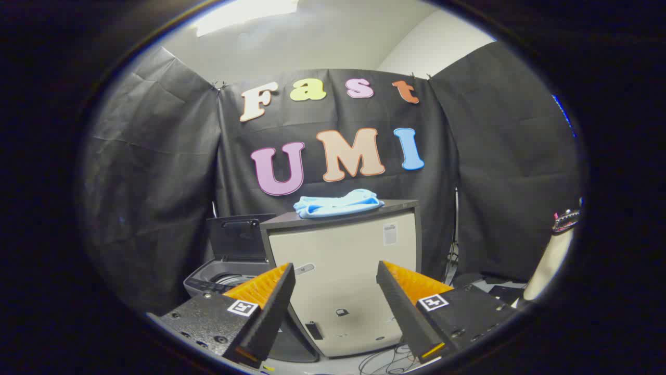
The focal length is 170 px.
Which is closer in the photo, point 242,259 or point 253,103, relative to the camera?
point 242,259

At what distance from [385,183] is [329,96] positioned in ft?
2.23

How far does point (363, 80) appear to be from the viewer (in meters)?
0.89

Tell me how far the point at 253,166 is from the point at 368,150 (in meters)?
0.63

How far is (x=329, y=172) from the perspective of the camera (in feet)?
2.74

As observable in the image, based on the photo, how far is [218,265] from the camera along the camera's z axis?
20.49 inches

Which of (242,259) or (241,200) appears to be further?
(241,200)

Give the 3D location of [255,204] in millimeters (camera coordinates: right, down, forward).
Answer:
(-453, 63, 856)

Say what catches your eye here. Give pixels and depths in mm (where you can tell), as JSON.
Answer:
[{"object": "small grey washing machine", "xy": [218, 278], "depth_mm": 478}, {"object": "light blue cloth", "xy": [338, 203]}, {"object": "beige cabinet", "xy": [343, 260], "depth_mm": 357}]

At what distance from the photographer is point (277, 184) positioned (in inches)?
33.47

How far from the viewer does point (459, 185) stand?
0.95 m

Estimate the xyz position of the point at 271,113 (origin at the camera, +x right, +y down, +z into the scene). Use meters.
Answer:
(-0.384, -0.540, 0.832)

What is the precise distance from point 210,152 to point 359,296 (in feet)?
3.33

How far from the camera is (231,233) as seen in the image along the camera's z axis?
1.933 feet

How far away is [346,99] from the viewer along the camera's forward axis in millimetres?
868

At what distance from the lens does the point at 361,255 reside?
0.36 meters

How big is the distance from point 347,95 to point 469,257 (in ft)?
5.02
